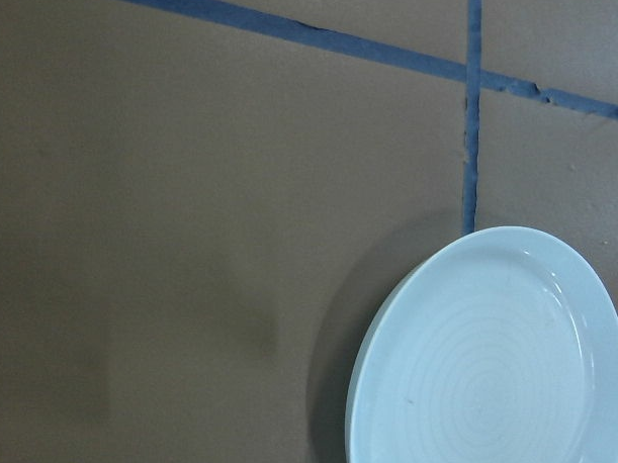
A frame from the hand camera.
Distance, pixel 125,230 to pixel 417,287, in millimeters? 133 millimetres.
At what distance from the camera does pixel 417,287 appear, in millimeters? 226 millimetres.
How much distance separates the camera from pixel 185,219, in millimeters? 191 millimetres.
Which one is more in the foreground, pixel 432,186 or pixel 146,346? Pixel 146,346.
Which object, pixel 125,230 or pixel 442,177, has more distance to the camera? Pixel 442,177.
Does pixel 148,308 sit beyond the 80 millimetres mark from the camera? Answer yes or no. Yes.
How far do you reckon pixel 148,308 is from pixel 146,346, in millimeters? 15 millimetres.
